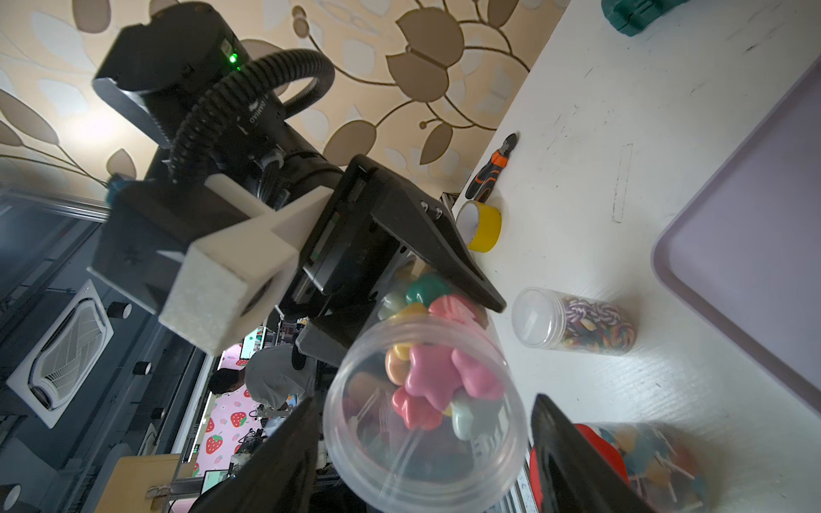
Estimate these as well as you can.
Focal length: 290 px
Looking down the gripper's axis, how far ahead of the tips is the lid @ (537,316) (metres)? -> 0.153 meters
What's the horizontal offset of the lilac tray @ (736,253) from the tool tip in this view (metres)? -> 0.260 meters right
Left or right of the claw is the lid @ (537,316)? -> right
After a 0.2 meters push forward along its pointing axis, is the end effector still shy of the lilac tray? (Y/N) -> N
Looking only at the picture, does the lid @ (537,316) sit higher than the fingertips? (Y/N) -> Y
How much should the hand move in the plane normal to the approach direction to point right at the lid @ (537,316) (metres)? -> 0.110 meters right, 0.082 meters down
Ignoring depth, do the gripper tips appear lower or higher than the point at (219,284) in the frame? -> lower
